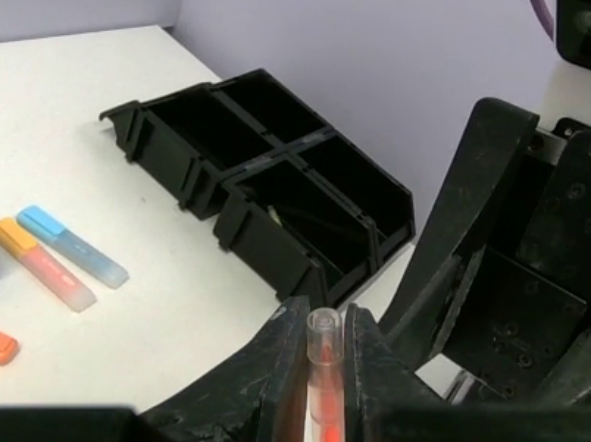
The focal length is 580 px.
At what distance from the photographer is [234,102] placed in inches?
29.24

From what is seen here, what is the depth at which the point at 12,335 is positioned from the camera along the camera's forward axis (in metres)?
0.500

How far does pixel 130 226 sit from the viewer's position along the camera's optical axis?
0.636 m

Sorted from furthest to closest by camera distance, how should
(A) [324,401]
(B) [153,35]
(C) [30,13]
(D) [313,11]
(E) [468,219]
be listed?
(B) [153,35]
(D) [313,11]
(C) [30,13]
(E) [468,219]
(A) [324,401]

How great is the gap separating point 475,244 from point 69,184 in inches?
21.73

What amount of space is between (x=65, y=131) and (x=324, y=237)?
0.326 meters

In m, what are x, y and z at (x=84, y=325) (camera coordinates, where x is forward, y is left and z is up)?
(0.532, 0.188, -0.094)

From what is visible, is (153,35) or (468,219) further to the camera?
(153,35)

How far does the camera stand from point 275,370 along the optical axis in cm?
9.6

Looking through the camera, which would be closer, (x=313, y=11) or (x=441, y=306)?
(x=441, y=306)

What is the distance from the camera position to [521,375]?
200mm

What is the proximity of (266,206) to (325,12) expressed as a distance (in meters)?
0.306

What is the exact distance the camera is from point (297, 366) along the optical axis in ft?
0.375

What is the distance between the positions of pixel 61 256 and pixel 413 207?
436 mm

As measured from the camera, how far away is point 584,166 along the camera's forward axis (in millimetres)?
177

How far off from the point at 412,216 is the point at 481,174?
1.958 feet

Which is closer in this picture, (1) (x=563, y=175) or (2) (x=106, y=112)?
(1) (x=563, y=175)

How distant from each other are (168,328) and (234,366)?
484mm

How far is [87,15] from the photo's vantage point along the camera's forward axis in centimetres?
85.1

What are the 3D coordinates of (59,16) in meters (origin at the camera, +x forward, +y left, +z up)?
(0.817, 0.314, 0.273)

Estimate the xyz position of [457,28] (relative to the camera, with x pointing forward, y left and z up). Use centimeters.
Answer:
(73.2, -20.8, 24.6)

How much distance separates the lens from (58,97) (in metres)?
0.737

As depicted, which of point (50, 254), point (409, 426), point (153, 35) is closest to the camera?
point (409, 426)
